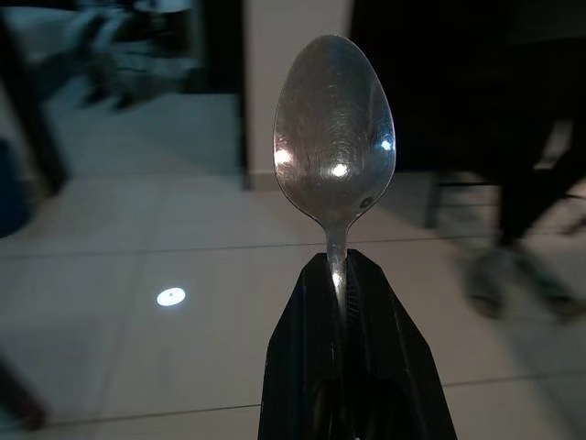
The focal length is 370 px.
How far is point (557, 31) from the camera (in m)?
0.85
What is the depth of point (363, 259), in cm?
9.8
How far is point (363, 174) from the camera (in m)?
0.11
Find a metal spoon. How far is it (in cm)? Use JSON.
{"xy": [334, 128], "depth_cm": 11.6}
